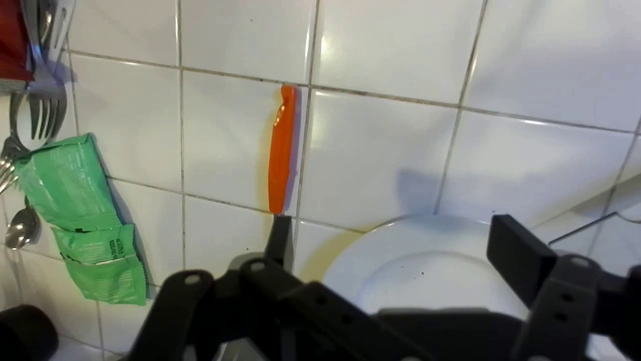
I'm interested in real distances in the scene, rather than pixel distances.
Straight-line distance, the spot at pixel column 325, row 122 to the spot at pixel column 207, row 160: 4.5 inches.
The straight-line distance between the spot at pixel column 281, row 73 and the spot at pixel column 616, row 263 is 11.2 inches.
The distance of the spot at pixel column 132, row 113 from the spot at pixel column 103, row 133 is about 1.6 inches.
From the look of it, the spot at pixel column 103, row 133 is 13.6 inches from the camera.
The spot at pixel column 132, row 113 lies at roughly 13.0 inches from the camera.
